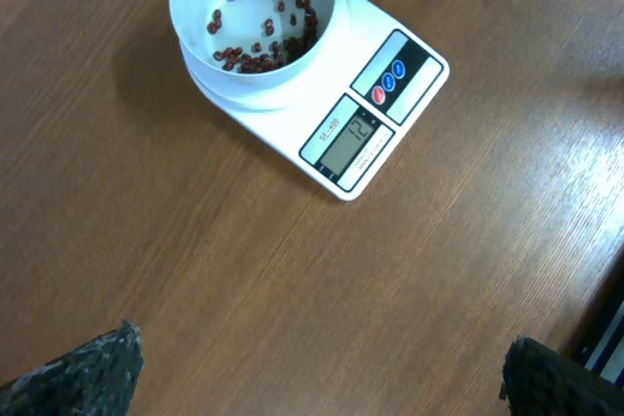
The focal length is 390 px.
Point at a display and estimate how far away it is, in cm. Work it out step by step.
Position in the image: (350, 140)
Edge pixels: (329, 169), (365, 121)
Size in the image = √((365 - 329)² + (169 - 121)²) = 60 px
True size ≈ 5.2 cm
Depth = focal length × true size / size in the image = 390 × 5.2 / 60 = 33.8 cm
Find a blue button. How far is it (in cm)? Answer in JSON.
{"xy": [398, 67], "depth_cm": 33.7}
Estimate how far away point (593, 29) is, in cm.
35.7
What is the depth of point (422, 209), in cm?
34.3
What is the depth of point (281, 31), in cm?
31.8
